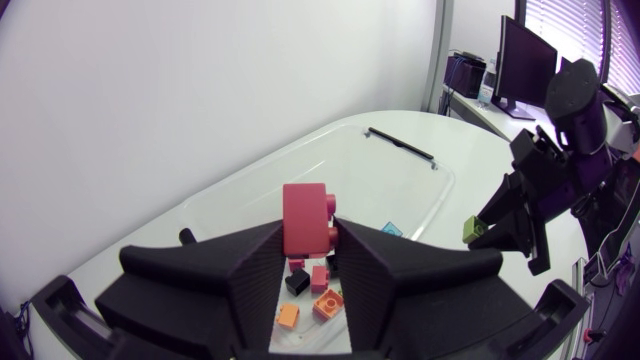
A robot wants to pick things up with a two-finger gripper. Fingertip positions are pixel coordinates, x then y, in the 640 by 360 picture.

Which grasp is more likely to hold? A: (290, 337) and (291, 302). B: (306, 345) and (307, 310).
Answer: A

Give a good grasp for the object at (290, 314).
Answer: [[274, 316], [306, 322]]

